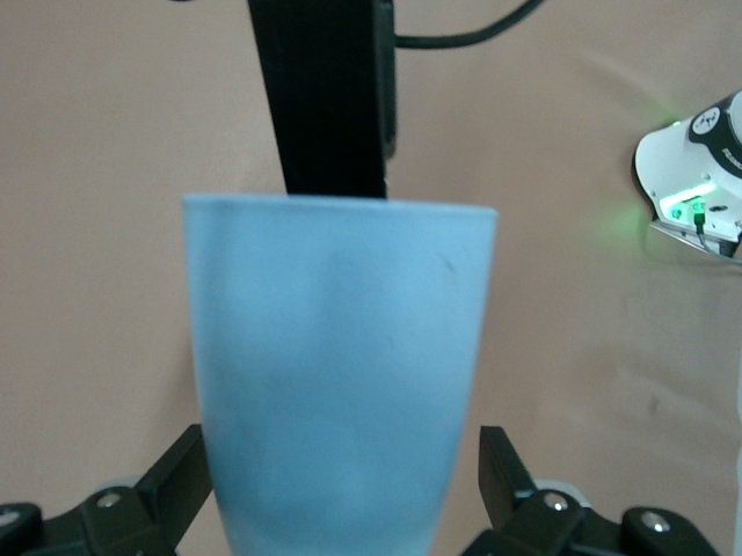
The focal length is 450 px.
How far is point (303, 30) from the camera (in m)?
0.13
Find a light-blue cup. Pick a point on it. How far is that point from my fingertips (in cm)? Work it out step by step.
Where the fingertips would meet: pixel (346, 452), depth ≈ 16.4 cm
Light-blue cup: pixel (339, 307), depth ≈ 10.9 cm
Forward = object depth − fingertip depth = 10.9 − 16.4 = -5.5 cm
Right of the fingertips ≈ 0.2 cm
Down from the fingertips ≈ -5.6 cm
Distance = √(forward² + right² + down²) = √((-5.5)² + 0.2² + (-5.6)²) = 7.9 cm
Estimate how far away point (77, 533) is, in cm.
9.8
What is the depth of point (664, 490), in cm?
61.3
